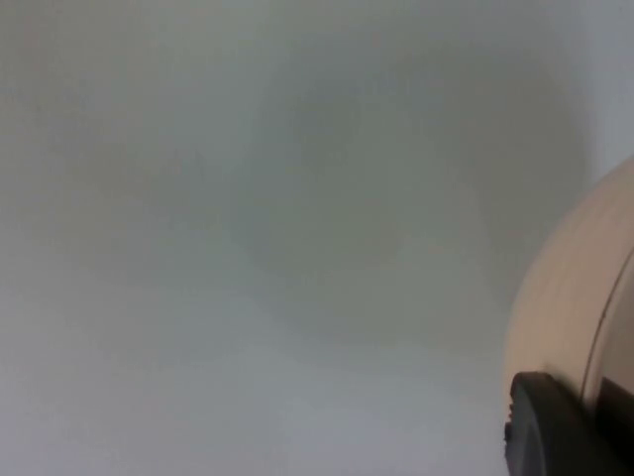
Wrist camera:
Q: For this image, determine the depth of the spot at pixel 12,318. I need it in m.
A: It's about 0.205 metres away.
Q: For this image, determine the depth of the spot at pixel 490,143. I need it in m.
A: It's about 0.241 metres away.
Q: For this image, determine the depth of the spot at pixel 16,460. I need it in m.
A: It's about 0.210 metres away.
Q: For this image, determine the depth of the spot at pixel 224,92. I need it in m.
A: It's about 0.213 metres away.
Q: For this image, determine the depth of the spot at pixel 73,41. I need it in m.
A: It's about 0.199 metres away.
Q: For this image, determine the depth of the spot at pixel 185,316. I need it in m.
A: It's about 0.219 metres away.
